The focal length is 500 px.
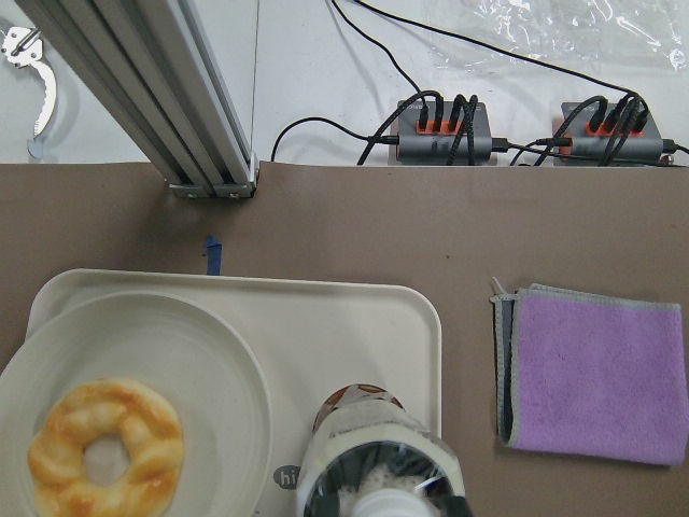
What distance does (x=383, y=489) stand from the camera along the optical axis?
0.16 metres

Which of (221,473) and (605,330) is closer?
(221,473)

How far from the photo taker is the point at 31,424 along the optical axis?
0.35 m

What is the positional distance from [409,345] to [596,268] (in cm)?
16.3

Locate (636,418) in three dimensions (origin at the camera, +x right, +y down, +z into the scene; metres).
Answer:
(0.206, 0.115, 0.352)

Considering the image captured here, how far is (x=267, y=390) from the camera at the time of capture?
34.0 cm

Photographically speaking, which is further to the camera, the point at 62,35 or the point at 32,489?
the point at 32,489

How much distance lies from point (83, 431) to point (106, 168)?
20.6 centimetres

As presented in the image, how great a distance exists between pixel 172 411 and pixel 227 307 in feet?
0.28

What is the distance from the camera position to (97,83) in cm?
25.1

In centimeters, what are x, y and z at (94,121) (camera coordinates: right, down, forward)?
(-27.2, -14.6, 53.7)

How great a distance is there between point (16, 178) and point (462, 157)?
0.40m

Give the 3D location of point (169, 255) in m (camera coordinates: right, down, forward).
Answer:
(-0.139, -0.001, 0.393)

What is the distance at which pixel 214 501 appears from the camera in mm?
344

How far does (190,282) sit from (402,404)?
0.18m

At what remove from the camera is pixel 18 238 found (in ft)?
1.30

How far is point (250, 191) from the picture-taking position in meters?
0.39

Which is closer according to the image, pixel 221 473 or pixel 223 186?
pixel 221 473

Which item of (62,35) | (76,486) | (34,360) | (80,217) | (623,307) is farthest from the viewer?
(80,217)

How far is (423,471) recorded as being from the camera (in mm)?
171

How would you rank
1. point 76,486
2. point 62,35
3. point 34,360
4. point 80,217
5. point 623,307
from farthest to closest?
1. point 80,217
2. point 623,307
3. point 34,360
4. point 76,486
5. point 62,35

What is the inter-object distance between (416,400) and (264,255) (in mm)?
160

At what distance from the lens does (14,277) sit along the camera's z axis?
0.39 metres
